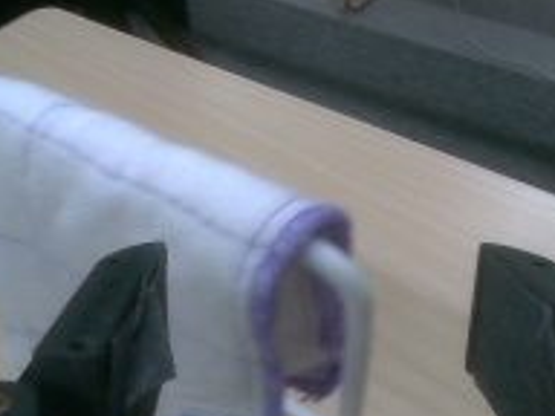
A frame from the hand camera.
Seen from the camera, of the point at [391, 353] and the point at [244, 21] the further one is the point at [244, 21].
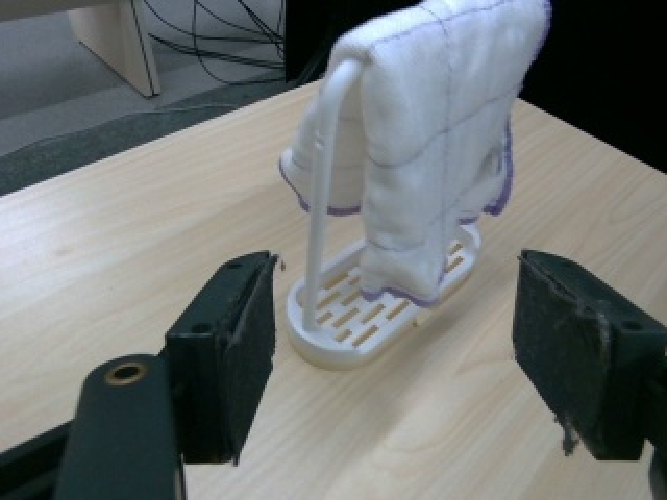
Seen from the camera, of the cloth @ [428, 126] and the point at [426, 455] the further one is the point at [426, 455].
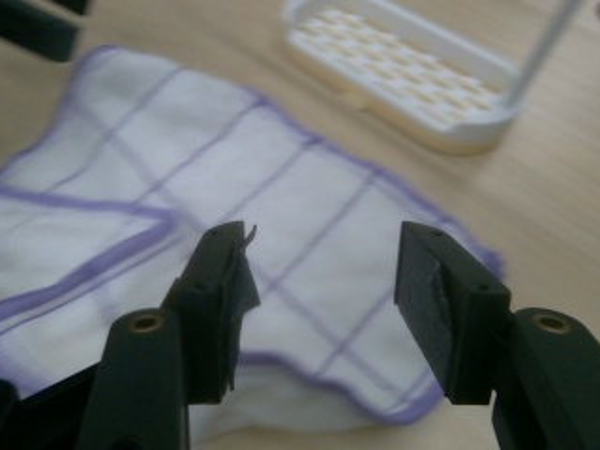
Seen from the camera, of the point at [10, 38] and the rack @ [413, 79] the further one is the rack @ [413, 79].
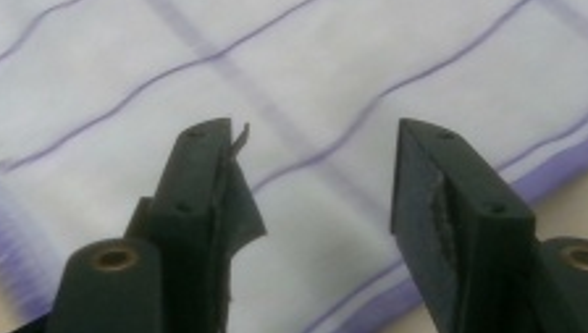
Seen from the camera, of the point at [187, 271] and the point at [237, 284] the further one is the point at [237, 284].
